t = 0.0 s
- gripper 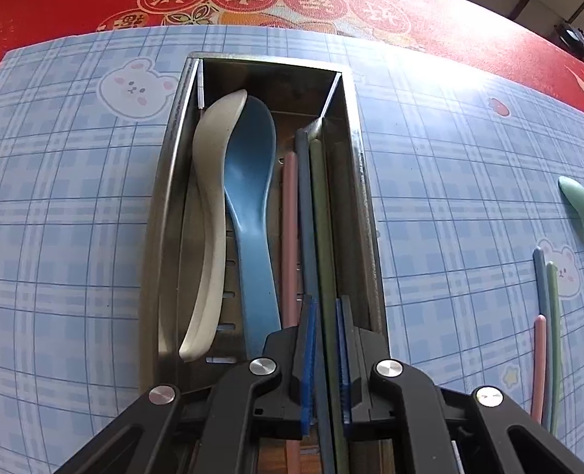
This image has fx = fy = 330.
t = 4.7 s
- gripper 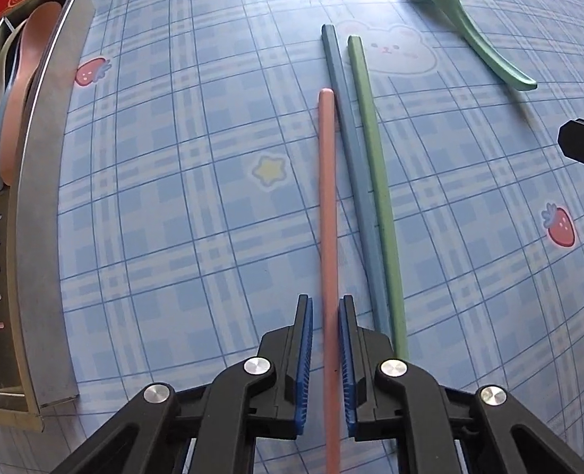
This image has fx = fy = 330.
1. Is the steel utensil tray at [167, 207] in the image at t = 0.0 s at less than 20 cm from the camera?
yes
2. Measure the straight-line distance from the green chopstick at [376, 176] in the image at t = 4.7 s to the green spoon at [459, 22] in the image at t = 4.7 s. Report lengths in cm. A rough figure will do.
15 cm
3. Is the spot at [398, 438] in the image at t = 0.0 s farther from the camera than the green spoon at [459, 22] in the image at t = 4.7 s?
no
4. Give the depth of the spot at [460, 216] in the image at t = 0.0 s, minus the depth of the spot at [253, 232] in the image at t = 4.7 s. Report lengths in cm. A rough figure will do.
6 cm
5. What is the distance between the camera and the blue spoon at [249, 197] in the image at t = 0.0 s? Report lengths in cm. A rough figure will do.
16 cm
